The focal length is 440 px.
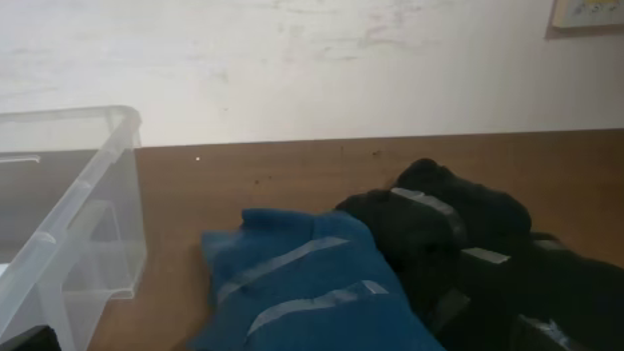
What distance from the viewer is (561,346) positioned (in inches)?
3.06

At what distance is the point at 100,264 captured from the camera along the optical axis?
0.30 metres

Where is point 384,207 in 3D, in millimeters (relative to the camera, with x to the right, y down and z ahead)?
(61, 28, 384)

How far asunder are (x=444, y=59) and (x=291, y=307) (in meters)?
0.46

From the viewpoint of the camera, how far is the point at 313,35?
0.56 m

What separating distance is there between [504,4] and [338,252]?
444 mm

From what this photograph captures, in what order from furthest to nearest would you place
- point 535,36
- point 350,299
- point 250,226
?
point 535,36
point 250,226
point 350,299

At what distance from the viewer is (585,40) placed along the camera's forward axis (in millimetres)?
593

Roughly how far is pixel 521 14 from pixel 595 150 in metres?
0.20

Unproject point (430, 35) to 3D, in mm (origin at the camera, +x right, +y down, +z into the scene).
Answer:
(149, -178, 575)

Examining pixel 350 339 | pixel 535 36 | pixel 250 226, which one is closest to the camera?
pixel 350 339

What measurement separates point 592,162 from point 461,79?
0.611ft

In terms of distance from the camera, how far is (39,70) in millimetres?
559

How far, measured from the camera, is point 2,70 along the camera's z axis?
1.823 ft

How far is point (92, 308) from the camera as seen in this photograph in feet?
0.98

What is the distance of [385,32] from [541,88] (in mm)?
230

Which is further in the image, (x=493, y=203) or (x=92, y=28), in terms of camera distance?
(x=92, y=28)

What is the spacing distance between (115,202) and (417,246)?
0.754 feet

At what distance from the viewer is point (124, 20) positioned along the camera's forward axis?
0.54 metres

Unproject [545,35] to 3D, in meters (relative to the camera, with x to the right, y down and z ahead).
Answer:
(0.294, -0.177, 0.585)

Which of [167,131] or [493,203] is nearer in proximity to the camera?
[493,203]

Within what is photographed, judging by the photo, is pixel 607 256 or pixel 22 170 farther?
pixel 607 256

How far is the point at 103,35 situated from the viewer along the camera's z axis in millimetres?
545
